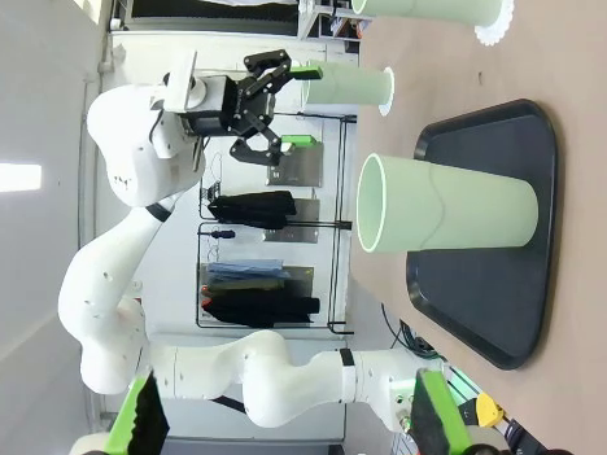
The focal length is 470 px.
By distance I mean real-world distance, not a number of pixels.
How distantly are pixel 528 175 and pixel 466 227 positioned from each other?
0.097m

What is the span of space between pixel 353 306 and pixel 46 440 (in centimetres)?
275.2

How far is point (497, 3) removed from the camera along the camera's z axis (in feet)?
1.497

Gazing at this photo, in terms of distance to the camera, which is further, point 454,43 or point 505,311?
point 454,43

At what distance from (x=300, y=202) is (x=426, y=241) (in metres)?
3.733

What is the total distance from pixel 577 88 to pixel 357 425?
399.7 centimetres

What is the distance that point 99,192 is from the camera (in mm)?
4202

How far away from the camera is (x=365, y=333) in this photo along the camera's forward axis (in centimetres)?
354.2

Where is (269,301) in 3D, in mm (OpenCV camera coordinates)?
(-279, 603, 3803)

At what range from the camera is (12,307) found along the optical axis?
267.6cm

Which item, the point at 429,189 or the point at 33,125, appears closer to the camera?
the point at 429,189

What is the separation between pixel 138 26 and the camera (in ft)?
13.834

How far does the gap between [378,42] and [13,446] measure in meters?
3.237

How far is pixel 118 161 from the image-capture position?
56.8 cm

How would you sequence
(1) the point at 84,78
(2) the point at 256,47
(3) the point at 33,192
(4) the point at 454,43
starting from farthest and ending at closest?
(2) the point at 256,47
(1) the point at 84,78
(3) the point at 33,192
(4) the point at 454,43

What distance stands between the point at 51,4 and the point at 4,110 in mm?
981

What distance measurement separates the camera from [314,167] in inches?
164.61

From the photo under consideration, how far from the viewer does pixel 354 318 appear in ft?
12.640

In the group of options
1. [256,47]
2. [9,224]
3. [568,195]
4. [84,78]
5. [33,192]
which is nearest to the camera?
[568,195]

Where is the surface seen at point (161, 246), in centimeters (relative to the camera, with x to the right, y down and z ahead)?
(-127.5, 16.9, 409.9)

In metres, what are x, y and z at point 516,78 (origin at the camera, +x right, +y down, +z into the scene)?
(0.222, -0.156, 0.441)

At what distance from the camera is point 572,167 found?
1.171 ft

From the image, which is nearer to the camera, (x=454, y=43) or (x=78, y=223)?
(x=454, y=43)
